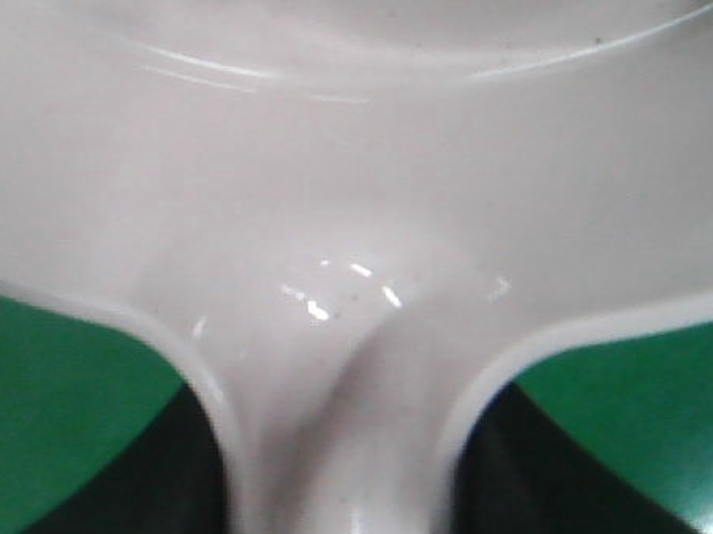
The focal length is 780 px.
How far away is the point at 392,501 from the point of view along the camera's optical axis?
0.293 feet

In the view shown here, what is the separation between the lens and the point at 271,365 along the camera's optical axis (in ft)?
0.32

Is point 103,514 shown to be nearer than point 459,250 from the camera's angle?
Yes

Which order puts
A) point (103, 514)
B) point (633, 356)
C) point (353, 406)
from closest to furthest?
1. point (103, 514)
2. point (353, 406)
3. point (633, 356)

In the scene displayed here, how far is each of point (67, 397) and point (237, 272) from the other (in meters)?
0.13

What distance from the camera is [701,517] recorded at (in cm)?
23.7

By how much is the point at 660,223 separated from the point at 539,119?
3.0cm

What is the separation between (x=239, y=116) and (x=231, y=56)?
0.50 inches

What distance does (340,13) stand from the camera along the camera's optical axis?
0.427ft

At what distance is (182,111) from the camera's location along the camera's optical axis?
12.6 centimetres

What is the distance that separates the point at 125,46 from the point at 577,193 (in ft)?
0.26

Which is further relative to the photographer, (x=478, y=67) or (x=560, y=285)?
(x=478, y=67)

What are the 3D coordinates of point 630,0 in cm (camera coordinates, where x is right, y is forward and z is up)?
(4.5, 12.7, 4.4)

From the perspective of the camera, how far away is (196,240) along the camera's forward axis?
110mm

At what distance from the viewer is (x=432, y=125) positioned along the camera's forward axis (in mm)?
127

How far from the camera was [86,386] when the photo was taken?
0.21 meters

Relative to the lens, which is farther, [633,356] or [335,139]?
[633,356]

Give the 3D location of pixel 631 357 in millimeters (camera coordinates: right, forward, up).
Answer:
(69, 201, -22)

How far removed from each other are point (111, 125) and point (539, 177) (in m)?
0.07

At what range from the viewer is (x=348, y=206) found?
0.12 metres

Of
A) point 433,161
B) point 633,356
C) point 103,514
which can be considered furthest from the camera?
point 633,356

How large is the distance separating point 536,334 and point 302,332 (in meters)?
0.03

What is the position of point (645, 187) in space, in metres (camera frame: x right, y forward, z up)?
(0.039, 0.106, 0.011)
